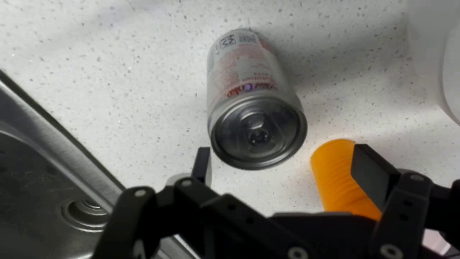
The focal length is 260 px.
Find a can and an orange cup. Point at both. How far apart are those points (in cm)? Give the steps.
Can: pixel (248, 72), depth ~ 14.9 cm
Orange cup: pixel (334, 176), depth ~ 25.7 cm
Offset across the image ~ 12.1 cm
Depth offset = 25.7 - 14.9 = 10.8 cm
Distance = sqrt(offset across the image**2 + depth offset**2) = sqrt(12.1**2 + 10.8**2) = 16.2 cm
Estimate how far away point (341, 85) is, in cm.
25.2
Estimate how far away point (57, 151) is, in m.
0.272
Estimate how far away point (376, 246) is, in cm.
7.0
